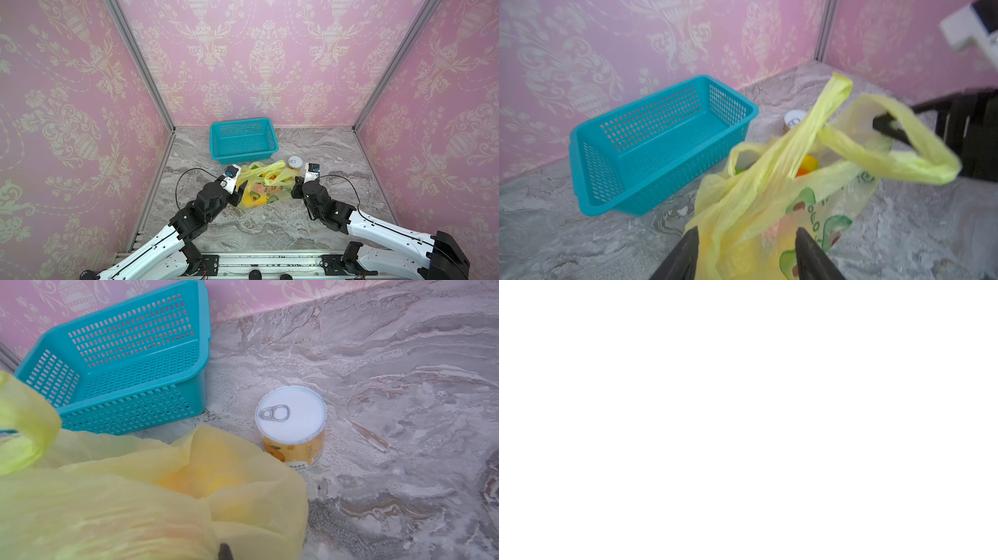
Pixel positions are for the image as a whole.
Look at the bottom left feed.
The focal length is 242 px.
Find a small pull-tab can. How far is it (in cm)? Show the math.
Pixel: (290, 420)
Edges: (255, 423), (324, 430)
Size in the image = sqrt((324 - 255)^2 + (430 - 423)^2) = 69 px
True size: about 7.0 cm
Depth = focal length * true size / size in the image = 242 * 7.0 / 69 = 24.6 cm
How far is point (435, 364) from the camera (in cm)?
31.7
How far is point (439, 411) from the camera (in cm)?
28.1
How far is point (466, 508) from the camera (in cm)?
22.3
